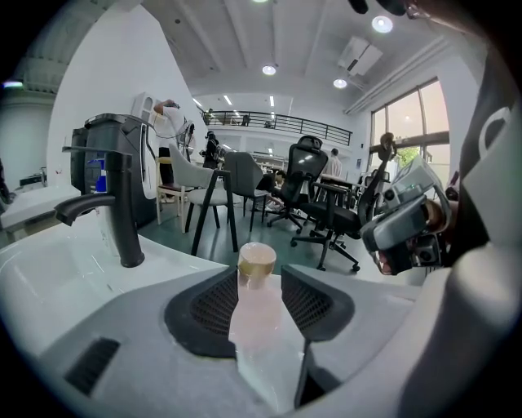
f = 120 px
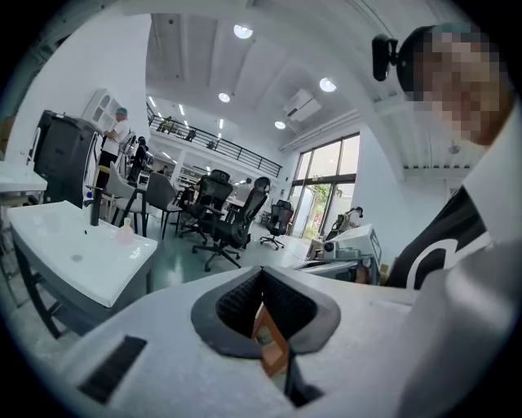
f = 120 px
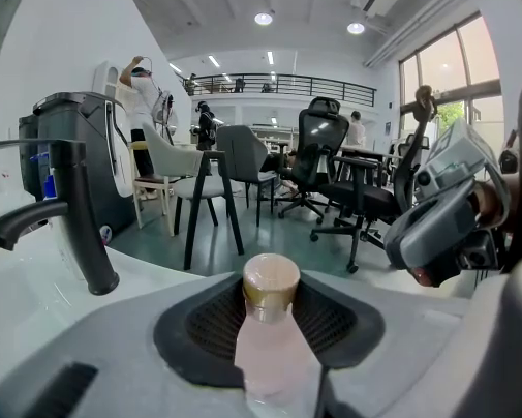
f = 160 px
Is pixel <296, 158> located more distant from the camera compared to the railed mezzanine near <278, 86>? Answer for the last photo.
No
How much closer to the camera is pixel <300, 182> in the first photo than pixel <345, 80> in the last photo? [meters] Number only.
2.95
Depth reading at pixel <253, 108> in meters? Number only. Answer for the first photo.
5.31
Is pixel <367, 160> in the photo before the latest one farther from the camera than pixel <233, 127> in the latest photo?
Yes
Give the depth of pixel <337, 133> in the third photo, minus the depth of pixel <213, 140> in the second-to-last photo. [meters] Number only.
-4.62
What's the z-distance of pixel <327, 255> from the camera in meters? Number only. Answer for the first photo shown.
1.06
